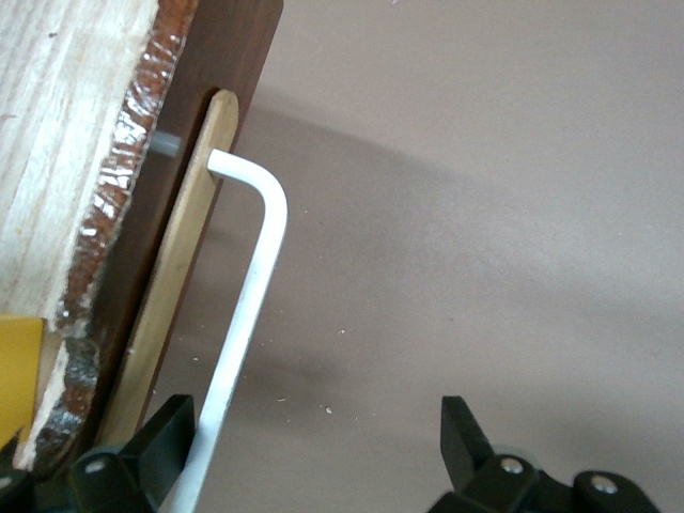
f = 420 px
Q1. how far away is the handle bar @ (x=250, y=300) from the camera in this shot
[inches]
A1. 5.4 inches

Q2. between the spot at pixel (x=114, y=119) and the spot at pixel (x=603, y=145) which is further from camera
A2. The spot at pixel (x=603, y=145)

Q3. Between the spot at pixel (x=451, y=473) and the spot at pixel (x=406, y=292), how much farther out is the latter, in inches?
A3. 6.1 inches

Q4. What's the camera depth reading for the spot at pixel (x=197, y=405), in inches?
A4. 11.1 inches

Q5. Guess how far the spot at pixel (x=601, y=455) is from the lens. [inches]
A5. 11.4 inches

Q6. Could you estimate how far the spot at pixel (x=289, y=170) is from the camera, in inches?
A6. 11.4 inches

